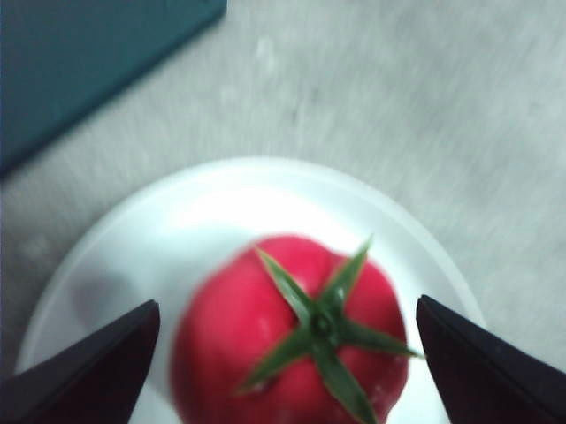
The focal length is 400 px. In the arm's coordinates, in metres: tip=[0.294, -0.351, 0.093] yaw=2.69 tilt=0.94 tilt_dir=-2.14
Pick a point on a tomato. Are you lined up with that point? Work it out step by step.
Tomato: pixel (292, 345)
Going straight down, the gripper lands at: (292, 308)
Offset right in the picture ≈ -0.001 m
Offset up in the picture ≈ -0.012 m
Picture right, in the arm's axes = (cos(yaw), sin(yaw)) = (cos(2.69), sin(2.69)) = (-0.900, 0.436)
Picture up, in the arm's axes = (-sin(yaw), cos(yaw)) = (-0.436, -0.900)
Move = offset right × picture right + offset up × picture up = -0.001 × (-0.900, 0.436) + (-0.012) × (-0.436, -0.900) = (0.006, 0.010) m
Target = tip + move = (0.294, -0.351) + (0.006, 0.010) = (0.300, -0.341) m
Length of the move = √(0.006² + 0.010²) = 0.012 m
Lined up (within 0.02 m)? 0.012 < 0.02, so yes
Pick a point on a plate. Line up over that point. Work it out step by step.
Plate: pixel (222, 203)
Going straight down, the gripper lands at: (292, 308)
Offset right in the picture ≈ -0.027 m
Offset up in the picture ≈ 0.069 m
Picture right, in the arm's axes = (cos(yaw), sin(yaw)) = (cos(2.69), sin(2.69)) = (-0.900, 0.436)
Picture up, in the arm's axes = (-sin(yaw), cos(yaw)) = (-0.436, -0.900)
Move = offset right × picture right + offset up × picture up = -0.027 × (-0.900, 0.436) + 0.069 × (-0.436, -0.900) = (-0.006, -0.074) m
Target = tip + move = (0.294, -0.351) + (-0.006, -0.074) = (0.288, -0.425) m
Length of the move = √((-0.006)² + (-0.074)²) = 0.074 m
Lined up before the move (within 0.02 m)? 0.074 ≥ 0.02, so no
